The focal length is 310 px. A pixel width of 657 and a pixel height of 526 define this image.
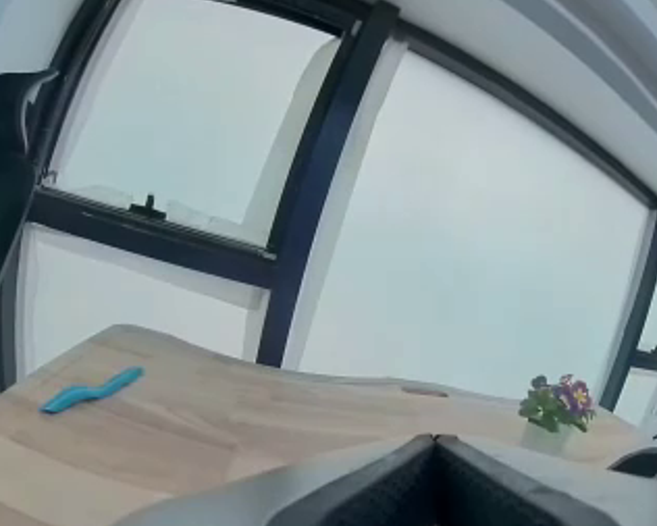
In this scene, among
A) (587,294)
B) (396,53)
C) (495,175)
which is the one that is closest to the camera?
(396,53)

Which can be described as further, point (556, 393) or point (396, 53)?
point (396, 53)

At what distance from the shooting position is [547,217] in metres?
1.05

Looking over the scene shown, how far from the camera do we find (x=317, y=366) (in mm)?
1035

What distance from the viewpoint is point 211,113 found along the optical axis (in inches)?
36.43

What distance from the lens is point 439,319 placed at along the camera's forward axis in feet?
3.45

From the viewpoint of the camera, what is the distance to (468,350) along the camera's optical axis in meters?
1.07

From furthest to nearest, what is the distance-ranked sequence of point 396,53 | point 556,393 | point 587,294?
point 587,294 > point 396,53 > point 556,393

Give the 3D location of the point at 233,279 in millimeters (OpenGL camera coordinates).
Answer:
(-270, -45, -919)

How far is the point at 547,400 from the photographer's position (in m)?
0.41

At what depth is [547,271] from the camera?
1.07 metres

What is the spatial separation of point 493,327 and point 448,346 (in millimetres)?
207

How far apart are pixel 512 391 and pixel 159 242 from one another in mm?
1413

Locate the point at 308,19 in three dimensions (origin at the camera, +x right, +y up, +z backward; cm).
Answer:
(-10.3, 74.2, -86.8)

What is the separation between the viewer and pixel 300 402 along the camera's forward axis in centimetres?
52.5

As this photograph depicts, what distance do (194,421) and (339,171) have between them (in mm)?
787

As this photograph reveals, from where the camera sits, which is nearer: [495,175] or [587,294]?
[495,175]

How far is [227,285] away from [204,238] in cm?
14.9

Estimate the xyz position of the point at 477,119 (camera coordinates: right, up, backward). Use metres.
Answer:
(0.503, 0.533, -0.990)

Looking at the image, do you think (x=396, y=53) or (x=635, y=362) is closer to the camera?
(x=396, y=53)

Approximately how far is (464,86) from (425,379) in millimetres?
1093

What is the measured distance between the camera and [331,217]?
991mm

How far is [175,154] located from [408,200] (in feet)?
2.40
